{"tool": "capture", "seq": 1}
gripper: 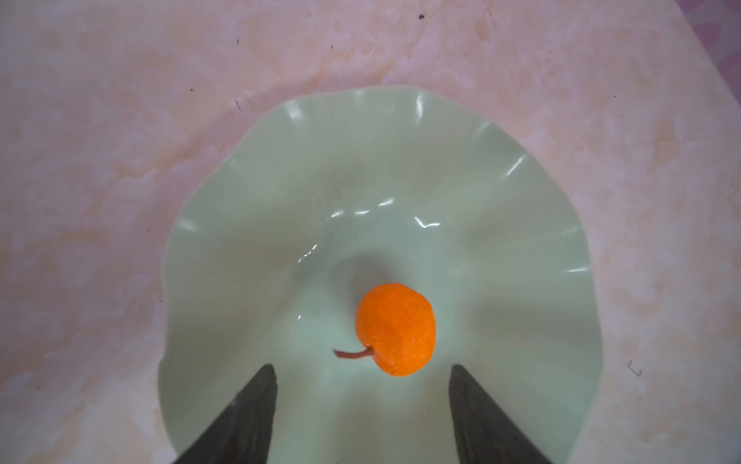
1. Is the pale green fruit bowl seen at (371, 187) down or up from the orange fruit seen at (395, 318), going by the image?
Up.
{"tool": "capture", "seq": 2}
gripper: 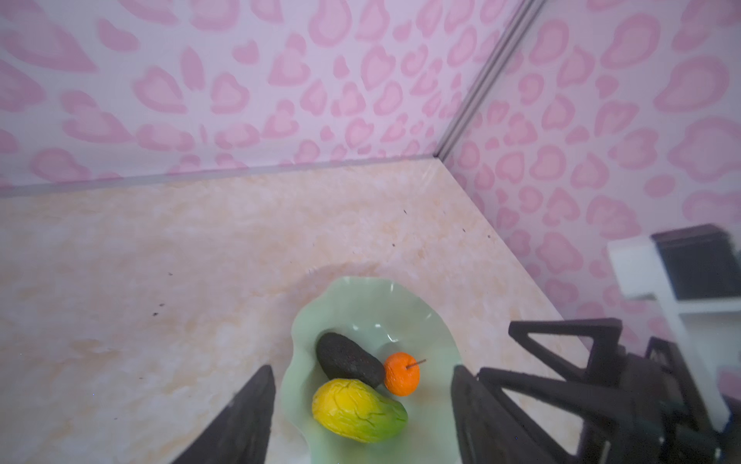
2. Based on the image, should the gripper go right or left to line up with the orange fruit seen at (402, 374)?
Right.
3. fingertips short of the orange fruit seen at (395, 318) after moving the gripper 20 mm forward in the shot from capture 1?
Yep.
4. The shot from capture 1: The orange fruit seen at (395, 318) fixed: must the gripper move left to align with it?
Nope.
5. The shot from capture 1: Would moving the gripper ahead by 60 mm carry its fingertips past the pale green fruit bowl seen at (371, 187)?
Nope.
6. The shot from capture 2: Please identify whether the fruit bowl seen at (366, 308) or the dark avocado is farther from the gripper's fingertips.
The fruit bowl.
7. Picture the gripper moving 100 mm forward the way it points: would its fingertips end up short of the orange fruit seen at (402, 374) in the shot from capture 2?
Yep.
